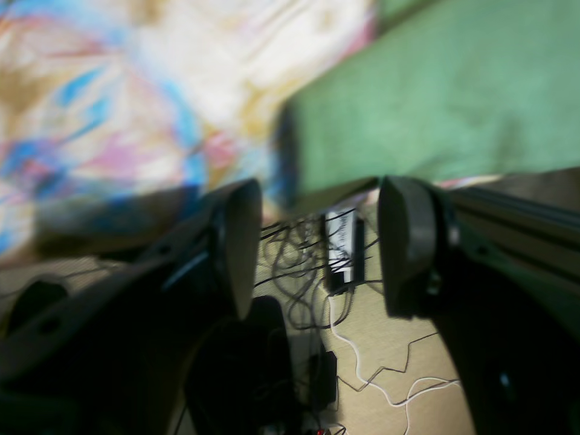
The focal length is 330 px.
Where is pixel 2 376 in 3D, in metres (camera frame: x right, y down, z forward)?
(-0.041, 0.023, 0.052)

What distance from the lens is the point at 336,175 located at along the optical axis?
12.2cm

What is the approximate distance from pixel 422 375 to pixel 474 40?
53.21 inches

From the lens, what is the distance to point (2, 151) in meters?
0.095

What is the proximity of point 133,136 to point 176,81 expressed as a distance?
0.020 metres

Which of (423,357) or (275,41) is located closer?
(275,41)

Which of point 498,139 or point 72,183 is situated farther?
point 498,139

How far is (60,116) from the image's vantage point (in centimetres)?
9.7

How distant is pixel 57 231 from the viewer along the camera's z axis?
0.103 m

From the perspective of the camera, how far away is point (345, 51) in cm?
11.1

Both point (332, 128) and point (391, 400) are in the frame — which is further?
point (391, 400)

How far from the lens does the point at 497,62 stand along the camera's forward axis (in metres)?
0.126

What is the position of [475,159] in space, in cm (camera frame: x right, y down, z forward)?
(8.2, -2.6, 13.6)

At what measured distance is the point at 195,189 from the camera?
0.360 feet

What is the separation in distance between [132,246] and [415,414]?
4.851 feet

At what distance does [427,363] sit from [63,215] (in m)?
1.362

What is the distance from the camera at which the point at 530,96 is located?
0.438 feet

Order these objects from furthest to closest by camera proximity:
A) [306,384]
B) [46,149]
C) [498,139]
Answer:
[306,384]
[498,139]
[46,149]

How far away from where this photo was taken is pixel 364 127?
0.120 m

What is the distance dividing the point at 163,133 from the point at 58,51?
0.031 m

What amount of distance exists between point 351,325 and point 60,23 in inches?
43.47

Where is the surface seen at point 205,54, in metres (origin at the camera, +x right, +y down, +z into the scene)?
(-0.024, -0.048, 0.101)

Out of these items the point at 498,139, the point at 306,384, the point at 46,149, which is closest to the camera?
the point at 46,149
